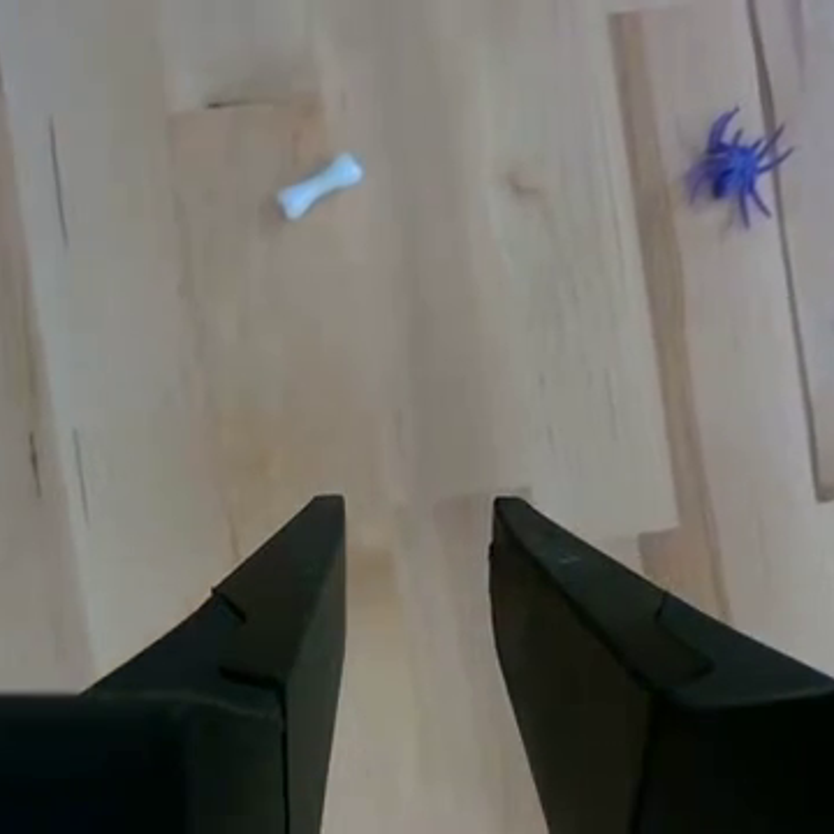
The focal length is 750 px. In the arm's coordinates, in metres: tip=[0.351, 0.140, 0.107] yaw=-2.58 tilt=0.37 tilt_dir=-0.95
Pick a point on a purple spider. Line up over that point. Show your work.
Purple spider: pixel (733, 163)
Going straight down, the gripper lands at: (406, 479)
Error right in the picture ≈ 0.097 m
Error up in the picture ≈ 0.094 m
Picture right, in the arm's axes = (cos(yaw), sin(yaw)) = (cos(-2.58), sin(-2.58)) = (-0.846, -0.533)
Picture up, in the arm's axes = (-sin(yaw), cos(yaw)) = (0.533, -0.846)
Move = error right × picture right + error up × picture up = 0.097 × (-0.846, -0.533) + 0.094 × (0.533, -0.846) = (-0.032, -0.131) m
New position = tip + move = (0.351, 0.140) + (-0.032, -0.131) = (0.319, 0.009) m
Distance to move = √((-0.032)² + (-0.131)²) = 0.135 m
Lined up to begin with (within 0.02 m)? 0.135 ≥ 0.02, so no
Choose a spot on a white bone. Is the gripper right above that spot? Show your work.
White bone: pixel (337, 177)
Going straight down, the gripper lands at: (406, 479)
Error right in the picture ≈ -0.020 m
Error up in the picture ≈ 0.086 m
Picture right, in the arm's axes = (cos(yaw), sin(yaw)) = (cos(-2.58), sin(-2.58)) = (-0.846, -0.533)
Picture up, in the arm's axes = (-sin(yaw), cos(yaw)) = (0.533, -0.846)
Move = error right × picture right + error up × picture up = -0.020 × (-0.846, -0.533) + 0.086 × (0.533, -0.846) = (0.063, -0.062) m
New position = tip + move = (0.351, 0.140) + (0.063, -0.062) = (0.414, 0.078) m
Distance to move = √(0.063² + (-0.062)²) = 0.088 m
Lined up (within 0.02 m)? 0.088 ≥ 0.02, so no
